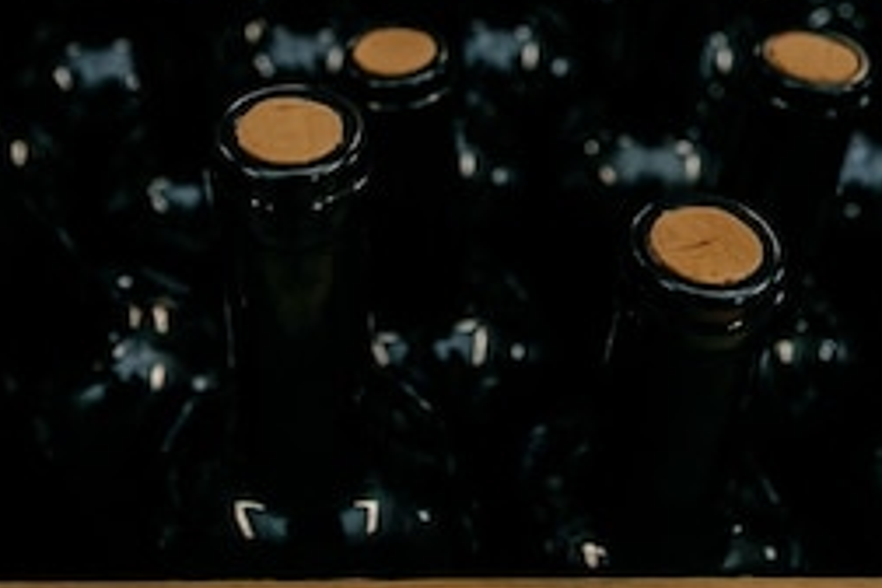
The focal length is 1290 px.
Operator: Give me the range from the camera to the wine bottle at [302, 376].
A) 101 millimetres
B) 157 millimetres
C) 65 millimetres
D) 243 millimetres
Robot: D)
